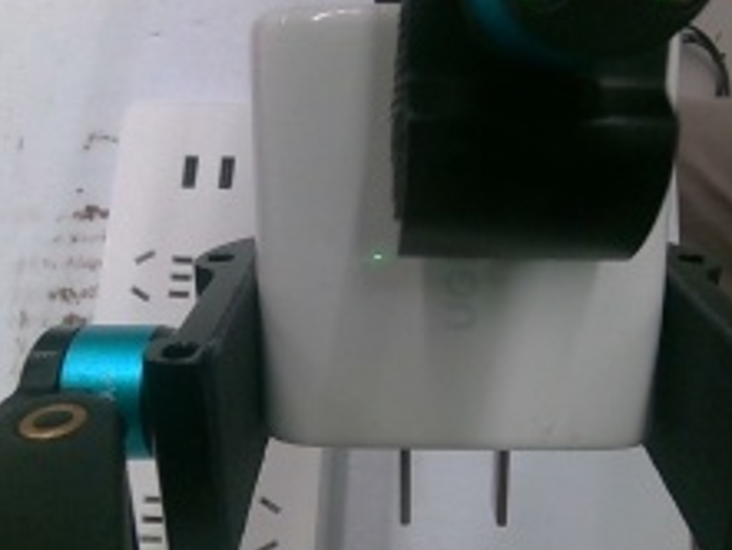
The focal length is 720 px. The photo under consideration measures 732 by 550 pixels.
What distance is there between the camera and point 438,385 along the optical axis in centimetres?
8.9

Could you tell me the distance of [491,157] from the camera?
6.6 centimetres

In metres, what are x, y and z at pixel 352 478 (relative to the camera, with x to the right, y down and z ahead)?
(-0.005, 0.076, 0.268)

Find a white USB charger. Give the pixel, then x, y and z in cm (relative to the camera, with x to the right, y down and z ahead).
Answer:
[452, 369], at (1.1, 1.2, 8.8)

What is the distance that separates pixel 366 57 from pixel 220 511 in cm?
5.1

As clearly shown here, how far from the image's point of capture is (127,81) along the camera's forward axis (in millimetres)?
314

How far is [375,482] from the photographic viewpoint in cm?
26.7

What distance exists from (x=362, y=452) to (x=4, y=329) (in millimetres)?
152

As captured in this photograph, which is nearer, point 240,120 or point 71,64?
point 240,120

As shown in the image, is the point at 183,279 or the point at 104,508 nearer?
the point at 104,508

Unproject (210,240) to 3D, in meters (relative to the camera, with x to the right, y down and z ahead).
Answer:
(-0.056, -0.013, 0.263)

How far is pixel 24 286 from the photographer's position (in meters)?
0.29

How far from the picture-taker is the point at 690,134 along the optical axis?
0.44 meters

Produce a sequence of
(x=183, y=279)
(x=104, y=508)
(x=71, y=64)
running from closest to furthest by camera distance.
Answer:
(x=104, y=508)
(x=183, y=279)
(x=71, y=64)

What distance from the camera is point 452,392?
3.50 inches

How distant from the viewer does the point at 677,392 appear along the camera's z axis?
86mm

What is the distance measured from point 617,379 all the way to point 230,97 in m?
0.25
